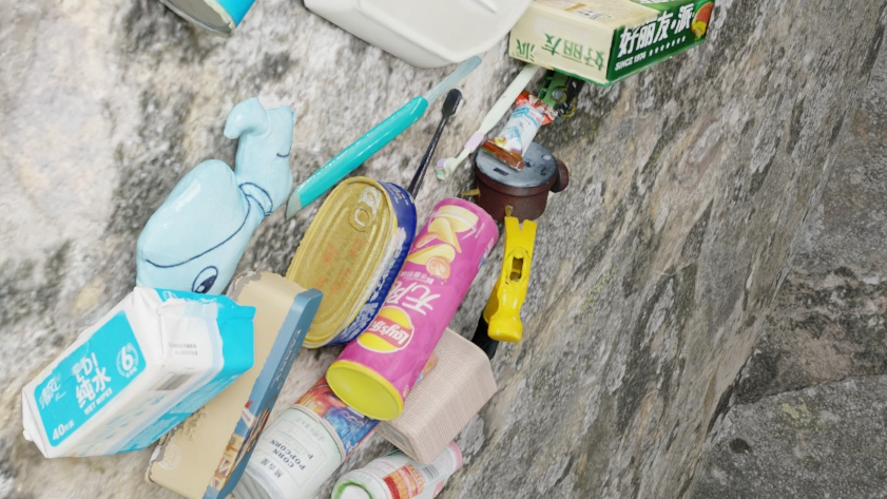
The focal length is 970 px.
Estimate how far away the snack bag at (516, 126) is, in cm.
96.3
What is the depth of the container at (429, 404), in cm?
97.8
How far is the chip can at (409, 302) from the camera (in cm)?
87.0
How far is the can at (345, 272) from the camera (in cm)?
78.7
